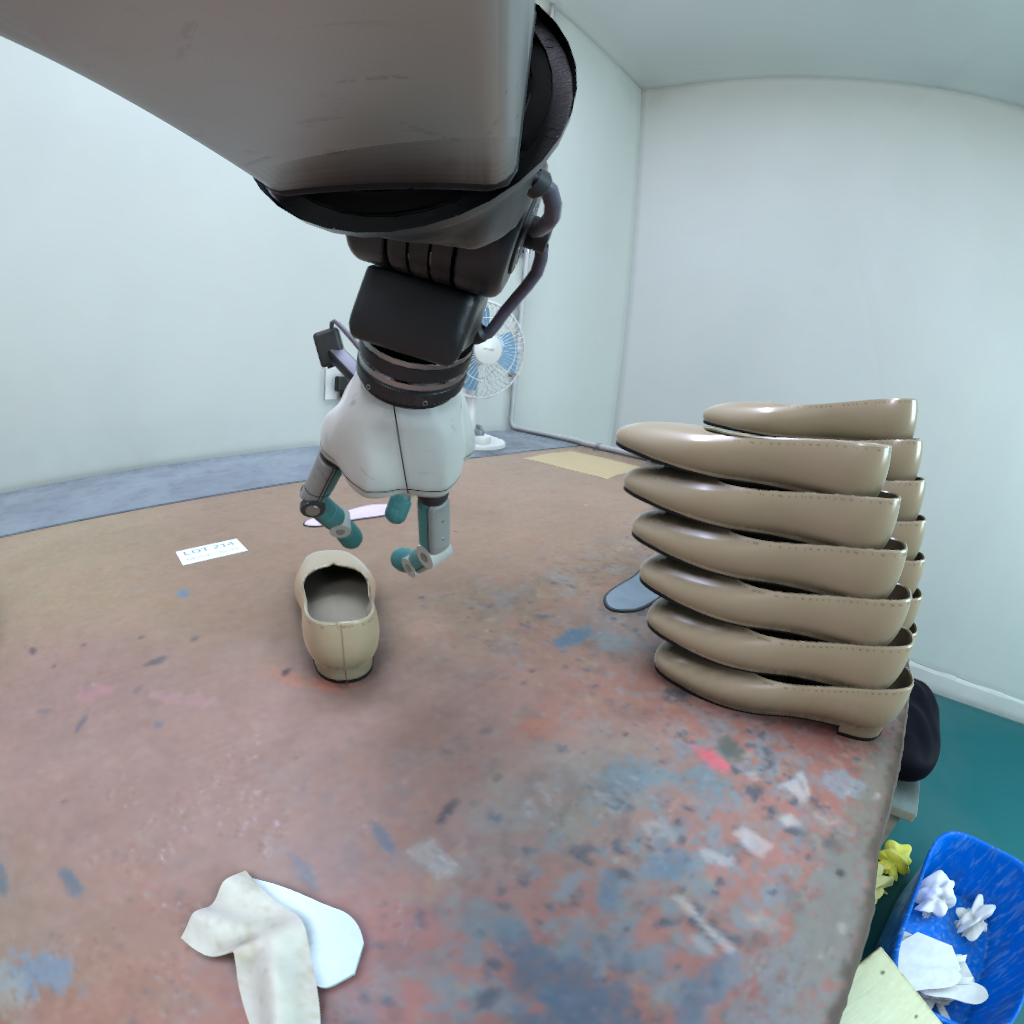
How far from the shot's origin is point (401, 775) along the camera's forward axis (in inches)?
9.72

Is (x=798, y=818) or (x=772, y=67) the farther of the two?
(x=772, y=67)

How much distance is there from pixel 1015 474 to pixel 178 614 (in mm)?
2357

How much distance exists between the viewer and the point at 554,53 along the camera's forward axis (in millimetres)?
80

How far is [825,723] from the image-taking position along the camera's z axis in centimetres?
29.1

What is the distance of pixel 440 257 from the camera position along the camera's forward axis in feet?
0.543

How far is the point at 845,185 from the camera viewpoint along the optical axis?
129.7 centimetres

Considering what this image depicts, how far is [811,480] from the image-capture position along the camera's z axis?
0.280 metres

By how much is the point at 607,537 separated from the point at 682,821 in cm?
48.8

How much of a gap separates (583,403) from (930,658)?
1.918 m

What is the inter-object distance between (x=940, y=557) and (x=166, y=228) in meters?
2.625

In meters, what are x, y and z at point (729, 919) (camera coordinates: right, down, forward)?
(0.107, 0.200, 0.157)

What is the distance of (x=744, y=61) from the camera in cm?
125.8

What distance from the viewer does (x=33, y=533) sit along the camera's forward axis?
1.460ft

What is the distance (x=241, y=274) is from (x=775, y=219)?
6.511ft

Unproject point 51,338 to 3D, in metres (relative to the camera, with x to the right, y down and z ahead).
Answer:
(-0.894, -0.337, 0.574)

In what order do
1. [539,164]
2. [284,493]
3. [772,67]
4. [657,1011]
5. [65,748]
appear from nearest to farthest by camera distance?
[539,164]
[657,1011]
[65,748]
[284,493]
[772,67]

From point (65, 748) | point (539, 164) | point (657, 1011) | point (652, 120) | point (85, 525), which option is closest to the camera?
point (539, 164)

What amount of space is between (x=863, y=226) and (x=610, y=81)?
4.256ft

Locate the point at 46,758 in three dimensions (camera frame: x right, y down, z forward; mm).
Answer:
(-296, 157, 169)

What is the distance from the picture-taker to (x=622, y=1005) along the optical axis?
0.390ft

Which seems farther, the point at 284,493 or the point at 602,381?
the point at 602,381
